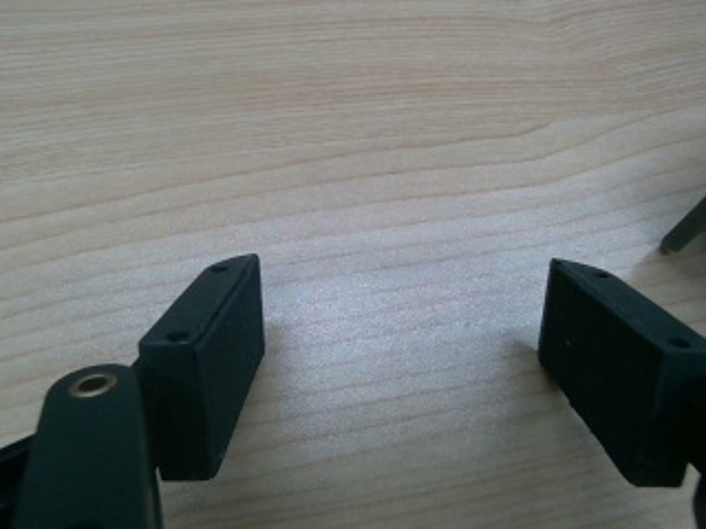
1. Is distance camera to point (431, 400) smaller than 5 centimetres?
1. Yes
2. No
2.
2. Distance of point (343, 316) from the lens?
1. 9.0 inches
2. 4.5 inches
2.
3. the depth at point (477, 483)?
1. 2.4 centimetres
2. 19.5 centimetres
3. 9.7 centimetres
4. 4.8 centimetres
3.
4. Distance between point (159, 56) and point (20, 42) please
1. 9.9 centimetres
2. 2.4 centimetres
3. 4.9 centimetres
3.
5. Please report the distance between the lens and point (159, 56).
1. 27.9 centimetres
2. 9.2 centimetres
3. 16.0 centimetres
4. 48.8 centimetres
3.
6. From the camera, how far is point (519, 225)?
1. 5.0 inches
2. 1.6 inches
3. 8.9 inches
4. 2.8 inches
1.
